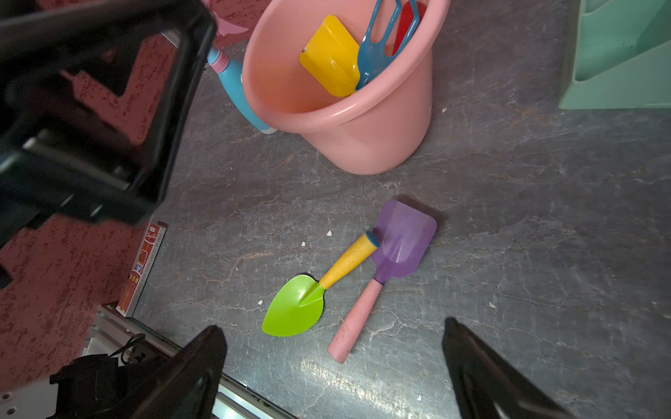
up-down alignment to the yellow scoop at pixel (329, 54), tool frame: 11.7 cm up
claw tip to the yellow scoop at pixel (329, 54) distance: 33.9 cm
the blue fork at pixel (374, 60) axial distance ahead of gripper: 28.0 cm
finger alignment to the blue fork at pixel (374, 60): 5.2 cm to the right and 10.8 cm up
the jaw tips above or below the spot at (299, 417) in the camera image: above
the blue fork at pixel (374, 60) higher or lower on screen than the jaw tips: higher
